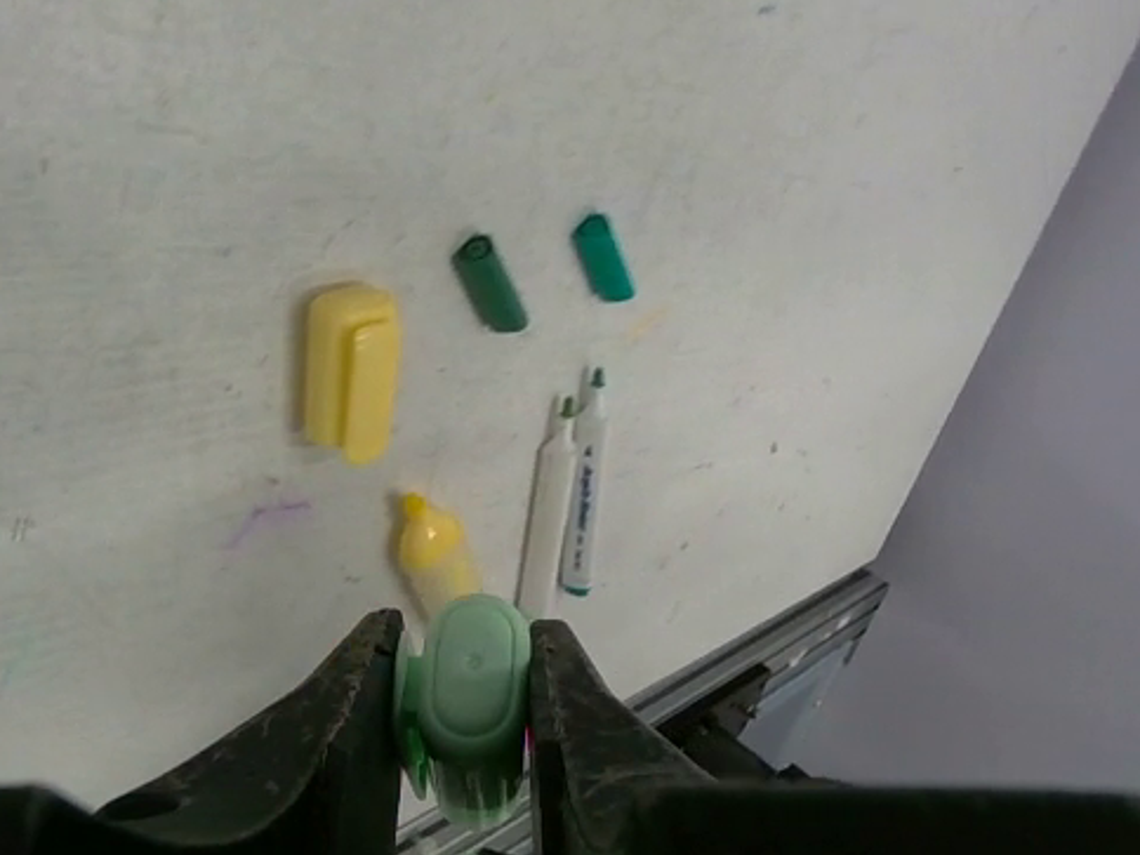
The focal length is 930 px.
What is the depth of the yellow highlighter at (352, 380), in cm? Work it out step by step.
True size: about 4.5 cm
Edge pixels: (350, 460), (355, 283)
Apparent size = sqrt((355 - 350)^2 + (460 - 283)^2) = 177 px
Depth = focal length * true size / apparent size = 930 * 4.5 / 177 = 23.6 cm
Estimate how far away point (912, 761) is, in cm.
83.3
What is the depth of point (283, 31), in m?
0.19
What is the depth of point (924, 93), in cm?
39.9
